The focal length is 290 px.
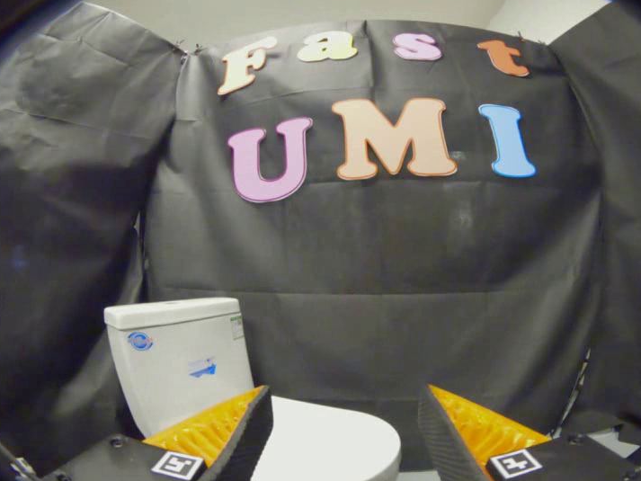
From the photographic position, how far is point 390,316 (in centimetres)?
74.2

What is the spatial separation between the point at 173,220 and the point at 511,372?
120.0 centimetres

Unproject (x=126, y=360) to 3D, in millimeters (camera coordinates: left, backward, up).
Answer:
(384, -429, -242)

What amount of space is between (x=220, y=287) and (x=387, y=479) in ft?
2.471

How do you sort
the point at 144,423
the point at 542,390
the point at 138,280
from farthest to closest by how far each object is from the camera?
the point at 138,280 > the point at 542,390 > the point at 144,423

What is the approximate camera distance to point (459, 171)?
2.368 feet

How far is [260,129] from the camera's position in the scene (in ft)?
2.969

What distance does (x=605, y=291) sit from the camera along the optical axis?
1.763ft

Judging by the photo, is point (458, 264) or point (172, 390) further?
point (458, 264)

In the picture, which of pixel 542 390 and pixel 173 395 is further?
pixel 542 390

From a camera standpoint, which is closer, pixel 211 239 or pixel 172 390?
pixel 172 390

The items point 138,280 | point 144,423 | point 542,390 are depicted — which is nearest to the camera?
point 144,423

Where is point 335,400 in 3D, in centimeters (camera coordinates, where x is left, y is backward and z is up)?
(-3.4, -74.3, -53.4)

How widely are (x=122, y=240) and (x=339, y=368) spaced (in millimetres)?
840

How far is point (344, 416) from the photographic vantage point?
1.478 ft

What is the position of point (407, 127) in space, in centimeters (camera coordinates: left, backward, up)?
(-23.6, -76.4, 38.0)

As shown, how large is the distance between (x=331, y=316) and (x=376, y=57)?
983 millimetres

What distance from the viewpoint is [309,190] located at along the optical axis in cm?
84.0

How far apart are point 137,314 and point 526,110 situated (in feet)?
3.839

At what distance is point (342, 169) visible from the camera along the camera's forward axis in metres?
0.810

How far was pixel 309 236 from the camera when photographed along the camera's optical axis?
829 millimetres

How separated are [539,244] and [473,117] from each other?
0.463 meters

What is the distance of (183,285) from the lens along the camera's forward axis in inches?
35.41
